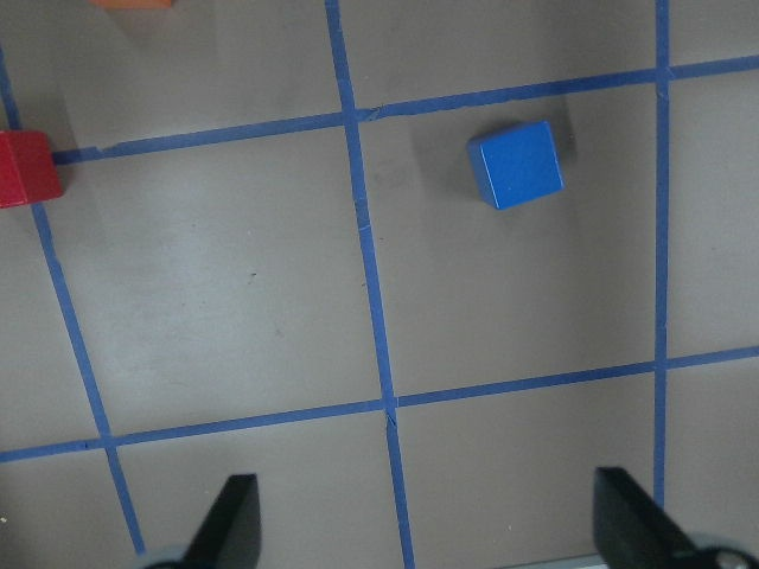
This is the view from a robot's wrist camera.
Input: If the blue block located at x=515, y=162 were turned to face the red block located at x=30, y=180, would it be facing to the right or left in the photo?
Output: left
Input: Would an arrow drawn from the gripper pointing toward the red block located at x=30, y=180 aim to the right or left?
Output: left
